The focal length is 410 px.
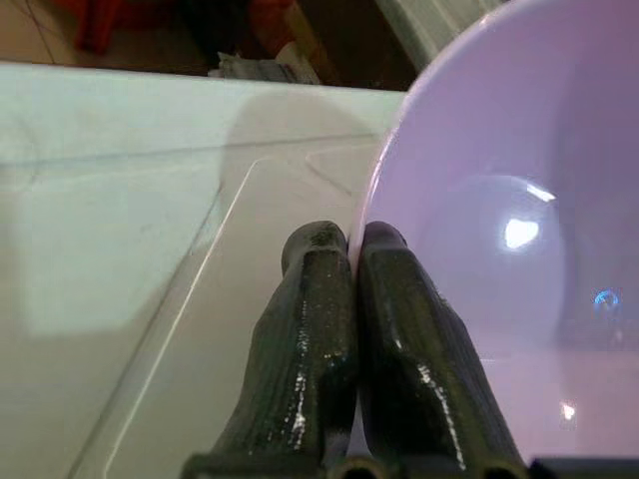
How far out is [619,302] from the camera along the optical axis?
14.0 cm

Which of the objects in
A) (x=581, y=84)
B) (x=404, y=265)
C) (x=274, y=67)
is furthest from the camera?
(x=274, y=67)

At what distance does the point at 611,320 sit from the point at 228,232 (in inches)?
5.31

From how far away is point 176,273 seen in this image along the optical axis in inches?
4.02

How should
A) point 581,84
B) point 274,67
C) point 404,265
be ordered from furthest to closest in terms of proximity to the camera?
1. point 274,67
2. point 581,84
3. point 404,265

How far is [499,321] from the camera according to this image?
139mm

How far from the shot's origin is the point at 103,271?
9.3cm

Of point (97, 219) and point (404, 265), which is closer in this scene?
point (404, 265)

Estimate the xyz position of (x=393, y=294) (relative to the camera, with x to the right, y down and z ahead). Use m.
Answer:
(0.012, 0.010, 0.065)

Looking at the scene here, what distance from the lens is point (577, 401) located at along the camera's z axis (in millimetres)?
137

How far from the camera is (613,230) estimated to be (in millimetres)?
137

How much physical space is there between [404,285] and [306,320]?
0.058 feet

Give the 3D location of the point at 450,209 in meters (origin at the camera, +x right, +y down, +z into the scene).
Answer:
(0.043, -0.008, 0.129)

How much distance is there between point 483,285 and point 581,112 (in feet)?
0.205

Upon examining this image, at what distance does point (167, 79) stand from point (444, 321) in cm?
10.8

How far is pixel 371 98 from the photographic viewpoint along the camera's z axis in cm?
18.7

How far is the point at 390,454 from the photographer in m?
0.063

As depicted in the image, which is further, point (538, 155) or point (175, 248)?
point (538, 155)

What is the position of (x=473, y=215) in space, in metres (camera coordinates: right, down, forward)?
(0.051, -0.006, 0.132)

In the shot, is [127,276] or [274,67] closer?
[127,276]

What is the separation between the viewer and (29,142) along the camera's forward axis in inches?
3.64

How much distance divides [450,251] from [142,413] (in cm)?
9.9
